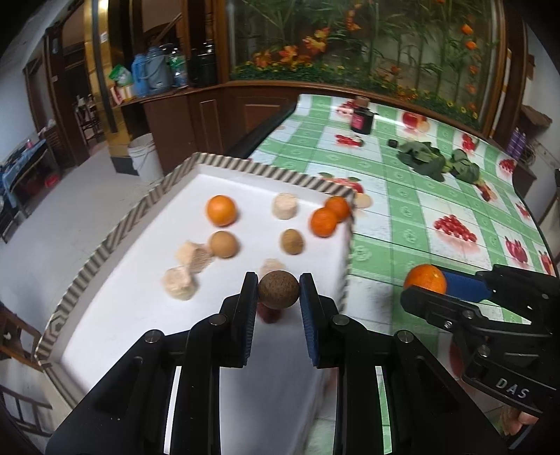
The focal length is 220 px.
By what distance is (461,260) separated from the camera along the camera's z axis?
21.5 centimetres

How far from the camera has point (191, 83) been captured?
1.110 m

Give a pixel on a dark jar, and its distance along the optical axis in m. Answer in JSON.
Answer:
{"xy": [362, 119], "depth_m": 0.444}

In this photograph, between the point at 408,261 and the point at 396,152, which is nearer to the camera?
the point at 408,261

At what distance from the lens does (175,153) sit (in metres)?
1.438

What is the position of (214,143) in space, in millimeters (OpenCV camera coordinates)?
(-458, -613, 1425)

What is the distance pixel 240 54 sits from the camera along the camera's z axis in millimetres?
1046

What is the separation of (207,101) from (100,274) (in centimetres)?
136.7

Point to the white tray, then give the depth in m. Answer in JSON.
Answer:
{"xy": [196, 161], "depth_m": 0.286}

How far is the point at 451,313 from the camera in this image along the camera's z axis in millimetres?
85

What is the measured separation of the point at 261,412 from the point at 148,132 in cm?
221.4

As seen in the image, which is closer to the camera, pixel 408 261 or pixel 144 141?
pixel 408 261

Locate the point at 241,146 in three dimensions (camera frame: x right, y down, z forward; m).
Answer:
(-0.070, -0.160, 0.394)

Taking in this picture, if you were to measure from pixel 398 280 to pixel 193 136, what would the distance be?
148.4 centimetres

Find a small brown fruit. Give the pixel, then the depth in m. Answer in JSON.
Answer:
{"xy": [278, 290], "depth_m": 0.113}

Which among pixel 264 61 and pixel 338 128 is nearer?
pixel 338 128

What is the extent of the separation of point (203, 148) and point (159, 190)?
4.459 ft

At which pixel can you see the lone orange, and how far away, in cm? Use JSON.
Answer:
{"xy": [221, 210], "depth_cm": 22.0}

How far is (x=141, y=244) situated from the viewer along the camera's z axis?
0.683 feet

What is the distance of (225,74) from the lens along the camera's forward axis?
1.096 m

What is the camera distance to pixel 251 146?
382mm
